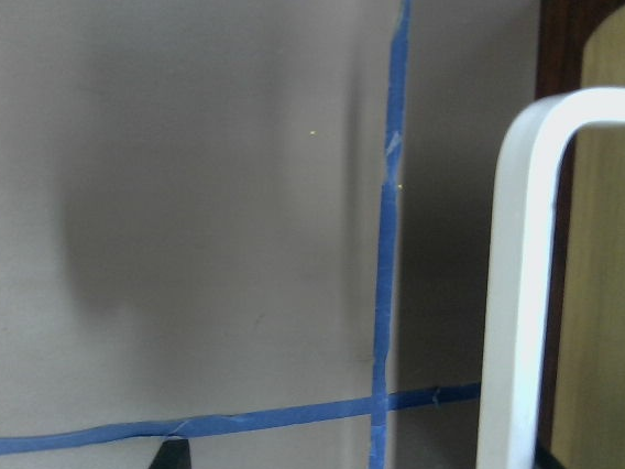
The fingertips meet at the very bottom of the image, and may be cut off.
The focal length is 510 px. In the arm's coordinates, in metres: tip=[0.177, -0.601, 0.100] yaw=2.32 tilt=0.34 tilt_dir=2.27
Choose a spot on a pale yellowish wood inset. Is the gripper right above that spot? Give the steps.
Pale yellowish wood inset: at (602, 438)
Spot straight below the gripper: (258, 353)
Error right in the image ≈ 0.077 m
Error up in the image ≈ 0.002 m
Image right, in the arm's axes = (cos(yaw), sin(yaw)) = (cos(2.32), sin(2.32)) = (-0.681, 0.732)
Image up, in the arm's axes = (-sin(yaw), cos(yaw)) = (-0.732, -0.681)
Move = error right · image right + error up · image up = 0.077 · (-0.681, 0.732) + 0.002 · (-0.732, -0.681) = (-0.054, 0.055) m
New position = tip + move = (0.177, -0.601) + (-0.054, 0.055) = (0.123, -0.546) m
Distance to move = √((-0.054)² + 0.055²) = 0.077 m
Lined up (within 0.02 m)? 0.077 ≥ 0.02, so no
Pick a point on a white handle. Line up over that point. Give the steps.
White handle: at (540, 131)
Spot straight below the gripper: (258, 353)
Error right in the image ≈ 0.038 m
Error up in the image ≈ 0.093 m
Image right, in the arm's axes = (cos(yaw), sin(yaw)) = (cos(2.32), sin(2.32)) = (-0.681, 0.732)
Image up, in the arm's axes = (-sin(yaw), cos(yaw)) = (-0.732, -0.681)
Move = error right · image right + error up · image up = 0.038 · (-0.681, 0.732) + 0.093 · (-0.732, -0.681) = (-0.094, -0.036) m
New position = tip + move = (0.177, -0.601) + (-0.094, -0.036) = (0.083, -0.637) m
Distance to move = √((-0.094)² + (-0.036)²) = 0.101 m
Lined up already (within 0.02 m)? 0.101 ≥ 0.02, so no
